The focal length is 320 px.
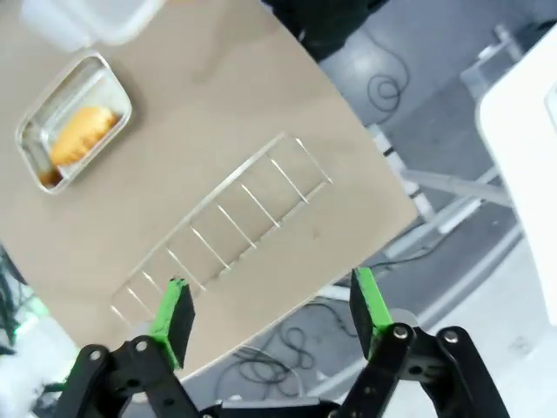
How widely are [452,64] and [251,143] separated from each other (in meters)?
1.195

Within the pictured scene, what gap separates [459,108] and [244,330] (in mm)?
1235

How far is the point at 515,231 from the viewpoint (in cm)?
118.3

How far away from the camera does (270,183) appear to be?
41.5 centimetres

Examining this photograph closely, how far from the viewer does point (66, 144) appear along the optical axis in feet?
1.190

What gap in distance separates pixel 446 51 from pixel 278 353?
57.78 inches

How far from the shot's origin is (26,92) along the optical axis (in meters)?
0.396

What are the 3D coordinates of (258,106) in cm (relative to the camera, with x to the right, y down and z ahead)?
(-3.2, -14.3, 40.7)

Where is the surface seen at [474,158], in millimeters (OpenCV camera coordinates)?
(824, -237, 1168)

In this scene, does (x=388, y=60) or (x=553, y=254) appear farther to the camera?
(x=388, y=60)

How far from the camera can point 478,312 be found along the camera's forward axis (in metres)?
1.113

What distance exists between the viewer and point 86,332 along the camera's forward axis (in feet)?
1.432

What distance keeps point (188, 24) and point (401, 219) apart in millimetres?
421

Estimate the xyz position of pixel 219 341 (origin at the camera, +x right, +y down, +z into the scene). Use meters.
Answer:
(-0.092, 0.190, 0.435)

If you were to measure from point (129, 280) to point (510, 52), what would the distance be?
1.737 m

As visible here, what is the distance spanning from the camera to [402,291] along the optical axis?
47.69 inches

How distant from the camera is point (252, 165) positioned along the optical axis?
41.3 cm

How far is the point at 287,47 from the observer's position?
39.9 centimetres

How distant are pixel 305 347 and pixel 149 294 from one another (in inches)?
36.40

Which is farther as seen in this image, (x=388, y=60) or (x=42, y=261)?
(x=388, y=60)

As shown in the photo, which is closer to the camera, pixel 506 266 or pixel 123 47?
pixel 123 47
